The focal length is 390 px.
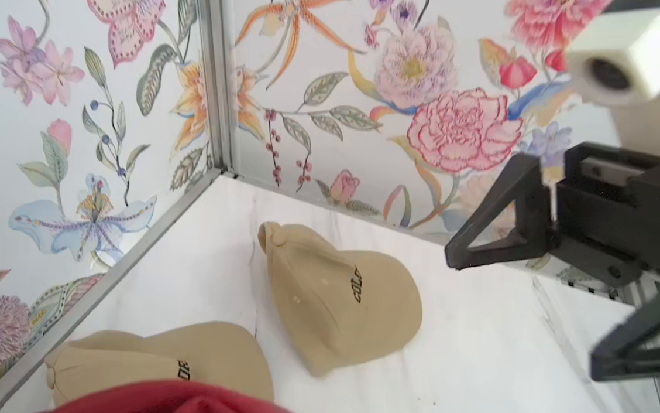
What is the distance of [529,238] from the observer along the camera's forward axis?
262mm

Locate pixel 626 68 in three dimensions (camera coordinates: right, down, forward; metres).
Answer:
(0.117, -0.050, 0.169)

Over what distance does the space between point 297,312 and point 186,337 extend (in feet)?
0.468

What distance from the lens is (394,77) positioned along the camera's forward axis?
24.85 inches

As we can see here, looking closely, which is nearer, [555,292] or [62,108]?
[62,108]

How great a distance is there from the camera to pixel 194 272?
560 mm

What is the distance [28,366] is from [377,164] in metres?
0.583

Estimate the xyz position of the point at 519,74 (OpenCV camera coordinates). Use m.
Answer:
(0.257, -0.166, 0.576)

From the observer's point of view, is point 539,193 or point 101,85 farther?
point 101,85

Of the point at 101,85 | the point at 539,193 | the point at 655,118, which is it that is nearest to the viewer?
the point at 655,118

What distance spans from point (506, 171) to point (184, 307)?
0.428 meters

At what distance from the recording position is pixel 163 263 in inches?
22.28

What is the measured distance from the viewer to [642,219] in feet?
0.693

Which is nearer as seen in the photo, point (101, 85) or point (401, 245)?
point (101, 85)

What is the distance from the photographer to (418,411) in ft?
1.472

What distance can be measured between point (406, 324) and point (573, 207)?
0.312m

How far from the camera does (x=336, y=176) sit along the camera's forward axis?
75.7 centimetres

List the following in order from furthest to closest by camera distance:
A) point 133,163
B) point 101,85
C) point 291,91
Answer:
point 291,91 > point 133,163 > point 101,85

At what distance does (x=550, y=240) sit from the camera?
0.874 ft

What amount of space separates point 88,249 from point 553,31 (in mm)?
682

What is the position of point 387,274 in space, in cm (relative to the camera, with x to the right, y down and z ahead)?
(8.0, 9.3, 56.6)

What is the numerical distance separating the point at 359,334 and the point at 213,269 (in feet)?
0.765

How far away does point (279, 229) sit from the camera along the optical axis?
476 mm
